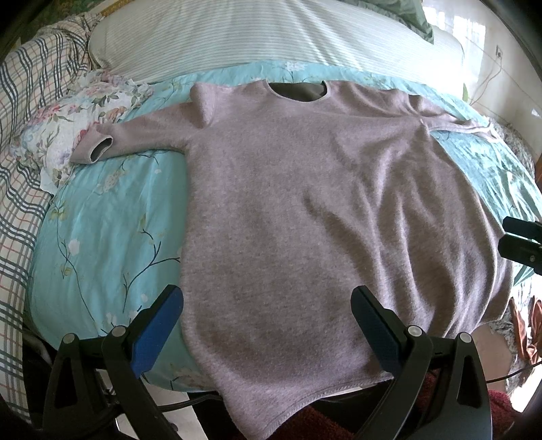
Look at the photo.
depth check: the surface at (316, 156) vs the surface at (307, 285), which is farther
The surface at (316, 156)
Could you estimate how far the surface at (249, 312) is from the camera? Measure in mm. Roughly is fine.
~170 mm
From where this photo was taken, how far away is the surface at (249, 343)? Measure in mm. Roughly is fine.
~156 mm
